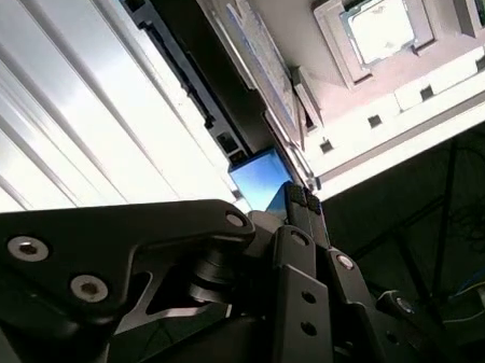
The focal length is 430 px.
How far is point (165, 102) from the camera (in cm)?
30.7
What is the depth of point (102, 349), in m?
0.075
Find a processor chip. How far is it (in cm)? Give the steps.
Pixel: (379, 28)
Opposite edges: (350, 39), (407, 14)
Size in pixels = √((407 - 350)² + (39 - 14)²) = 62 px
True size ≈ 3.6 cm
Depth = focal length · true size / size in pixels = 430 · 3.6 / 62 = 25.0 cm
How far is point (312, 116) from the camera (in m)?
0.267
